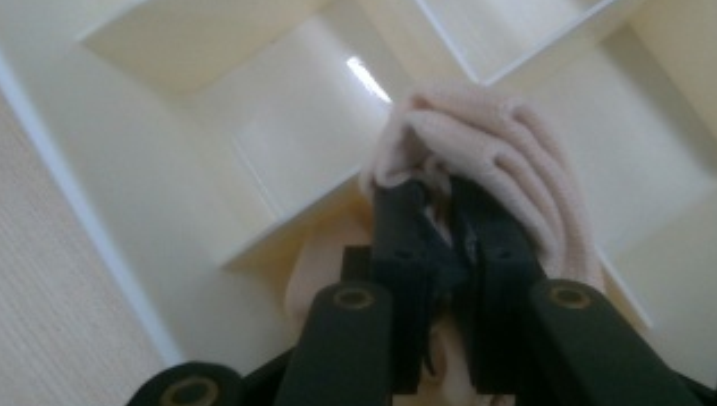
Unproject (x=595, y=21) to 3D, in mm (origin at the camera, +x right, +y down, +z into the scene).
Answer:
(55, -42, 109)

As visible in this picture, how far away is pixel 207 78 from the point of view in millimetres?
151

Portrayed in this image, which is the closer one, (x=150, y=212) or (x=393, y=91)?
(x=150, y=212)

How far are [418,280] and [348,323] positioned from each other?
15 mm

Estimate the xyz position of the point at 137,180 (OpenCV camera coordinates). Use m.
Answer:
(-0.042, -0.004, 0.097)

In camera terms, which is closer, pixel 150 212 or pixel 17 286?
pixel 150 212

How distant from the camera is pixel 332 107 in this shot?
0.152 metres

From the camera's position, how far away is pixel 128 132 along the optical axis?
10.5 cm

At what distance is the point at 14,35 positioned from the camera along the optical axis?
86 millimetres

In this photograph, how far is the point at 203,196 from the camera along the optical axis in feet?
0.423

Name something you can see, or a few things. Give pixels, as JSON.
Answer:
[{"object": "soft pink folded cloth", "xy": [507, 171]}]

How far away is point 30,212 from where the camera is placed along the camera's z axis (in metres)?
0.160

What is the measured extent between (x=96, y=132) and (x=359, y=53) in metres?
0.084

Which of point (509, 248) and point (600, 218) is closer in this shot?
point (509, 248)

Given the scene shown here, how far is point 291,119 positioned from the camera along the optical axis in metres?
0.153

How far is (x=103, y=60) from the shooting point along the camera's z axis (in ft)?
0.380

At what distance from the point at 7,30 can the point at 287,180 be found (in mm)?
80

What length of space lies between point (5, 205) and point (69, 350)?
50mm
